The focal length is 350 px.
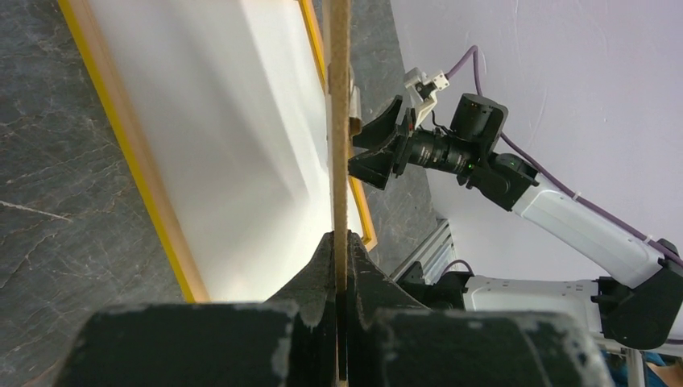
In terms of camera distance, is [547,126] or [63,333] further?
[547,126]

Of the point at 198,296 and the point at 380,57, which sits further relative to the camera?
the point at 380,57

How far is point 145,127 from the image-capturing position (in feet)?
1.149

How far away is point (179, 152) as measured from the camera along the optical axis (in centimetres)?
37.6

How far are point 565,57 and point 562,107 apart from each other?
0.318 ft

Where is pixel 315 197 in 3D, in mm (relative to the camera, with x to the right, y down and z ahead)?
(-50, 4, 539)

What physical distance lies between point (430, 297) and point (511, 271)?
36.9cm

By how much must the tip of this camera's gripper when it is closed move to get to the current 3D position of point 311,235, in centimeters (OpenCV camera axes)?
(-5.3, 4.3, 37.8)

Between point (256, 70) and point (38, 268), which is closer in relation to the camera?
point (38, 268)

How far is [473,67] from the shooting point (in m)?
0.771

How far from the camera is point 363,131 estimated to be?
590 millimetres

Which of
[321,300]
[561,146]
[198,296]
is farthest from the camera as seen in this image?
[561,146]

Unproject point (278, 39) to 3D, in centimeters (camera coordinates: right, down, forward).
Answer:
(-10.0, -22.3, 50.0)

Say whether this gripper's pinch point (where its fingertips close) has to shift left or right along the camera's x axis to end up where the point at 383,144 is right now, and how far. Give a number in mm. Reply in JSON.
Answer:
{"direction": "right", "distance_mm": 53}

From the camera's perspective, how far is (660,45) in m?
0.603

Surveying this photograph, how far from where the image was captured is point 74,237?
29.9cm

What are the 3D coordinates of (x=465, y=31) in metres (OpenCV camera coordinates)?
(0.257, -0.356, 0.757)

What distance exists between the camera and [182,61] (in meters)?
0.387

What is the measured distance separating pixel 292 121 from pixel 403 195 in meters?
0.343

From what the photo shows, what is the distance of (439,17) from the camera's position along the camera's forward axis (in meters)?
0.774

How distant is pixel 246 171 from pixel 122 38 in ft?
0.609

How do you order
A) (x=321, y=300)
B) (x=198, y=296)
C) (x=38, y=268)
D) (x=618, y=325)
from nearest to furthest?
(x=321, y=300)
(x=38, y=268)
(x=198, y=296)
(x=618, y=325)

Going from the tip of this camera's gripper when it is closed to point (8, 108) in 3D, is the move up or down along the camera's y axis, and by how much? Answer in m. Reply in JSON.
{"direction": "up", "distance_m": 0.086}

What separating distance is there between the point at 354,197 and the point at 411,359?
0.574 m

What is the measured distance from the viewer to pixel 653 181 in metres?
0.672

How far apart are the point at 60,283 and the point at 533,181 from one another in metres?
0.538

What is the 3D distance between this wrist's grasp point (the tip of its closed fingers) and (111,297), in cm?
28.4
